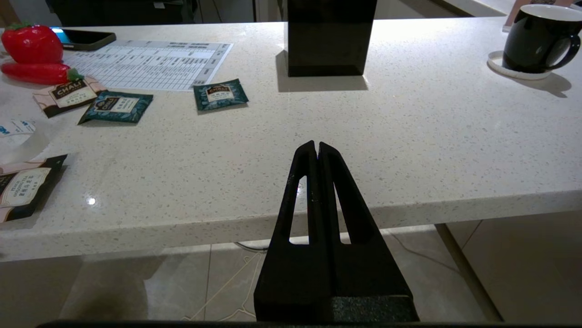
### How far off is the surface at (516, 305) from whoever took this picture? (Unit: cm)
93.3 cm

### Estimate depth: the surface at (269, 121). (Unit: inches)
15.4 in

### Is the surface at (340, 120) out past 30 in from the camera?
No

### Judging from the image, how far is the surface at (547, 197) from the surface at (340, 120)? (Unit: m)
0.243 m

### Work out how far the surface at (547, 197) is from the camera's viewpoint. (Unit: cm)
31.0 cm

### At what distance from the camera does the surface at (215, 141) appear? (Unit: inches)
14.0 in

